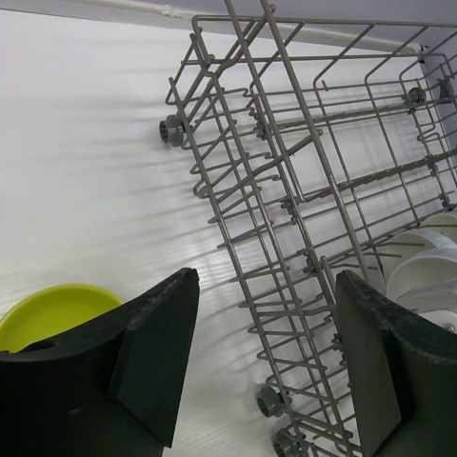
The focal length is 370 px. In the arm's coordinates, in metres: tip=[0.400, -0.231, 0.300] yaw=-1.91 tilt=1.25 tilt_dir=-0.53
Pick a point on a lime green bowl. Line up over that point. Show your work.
Lime green bowl: pixel (54, 309)
Spot straight below the gripper: (144, 322)
Gap right in the picture ≈ -0.080 m
Gap up in the picture ≈ 0.005 m
Picture right, in the arm's axes = (cos(yaw), sin(yaw)) = (cos(-1.91), sin(-1.91)) = (-0.333, -0.943)
Picture up, in the arm's axes = (-sin(yaw), cos(yaw)) = (0.943, -0.333)
Move = gap right × picture right + gap up × picture up = -0.080 × (-0.333, -0.943) + 0.005 × (0.943, -0.333) = (0.031, 0.074) m
New position = tip + move = (0.400, -0.231) + (0.031, 0.074) = (0.431, -0.157) m
Length of the move = √(0.031² + 0.074²) = 0.080 m
Lined up already (within 0.02 m)? 0.080 ≥ 0.02, so no
